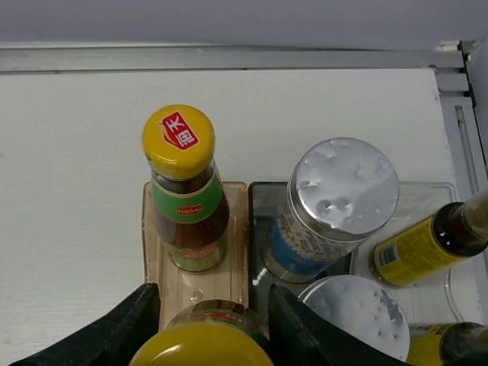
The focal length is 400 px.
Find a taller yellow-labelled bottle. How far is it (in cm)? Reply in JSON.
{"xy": [453, 236], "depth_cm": 24.1}
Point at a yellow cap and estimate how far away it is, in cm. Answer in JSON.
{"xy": [179, 132], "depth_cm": 17.2}
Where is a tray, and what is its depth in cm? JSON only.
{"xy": [183, 288], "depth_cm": 34.6}
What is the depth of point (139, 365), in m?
0.079
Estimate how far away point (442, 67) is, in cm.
42.8
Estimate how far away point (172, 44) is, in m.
0.429
